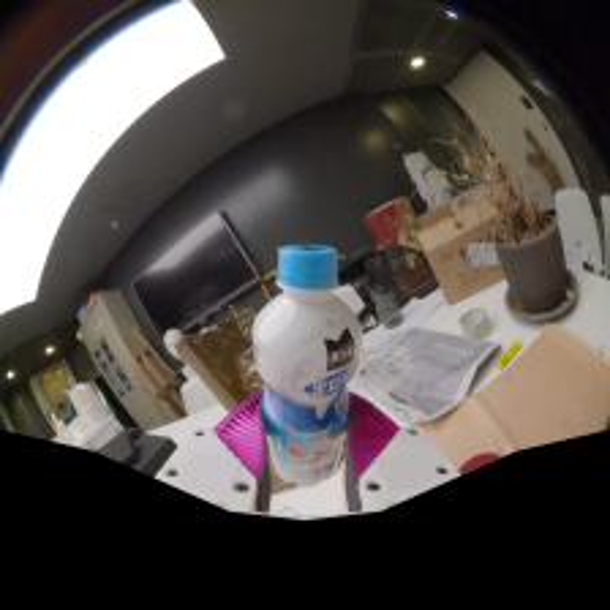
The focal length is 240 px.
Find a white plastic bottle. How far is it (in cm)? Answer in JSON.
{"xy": [306, 368], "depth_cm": 9.0}
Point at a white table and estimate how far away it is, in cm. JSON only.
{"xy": [488, 368], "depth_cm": 38.6}
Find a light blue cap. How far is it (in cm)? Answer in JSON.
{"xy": [309, 268], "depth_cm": 8.9}
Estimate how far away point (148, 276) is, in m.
2.426
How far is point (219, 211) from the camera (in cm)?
226.4
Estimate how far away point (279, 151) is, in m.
2.201
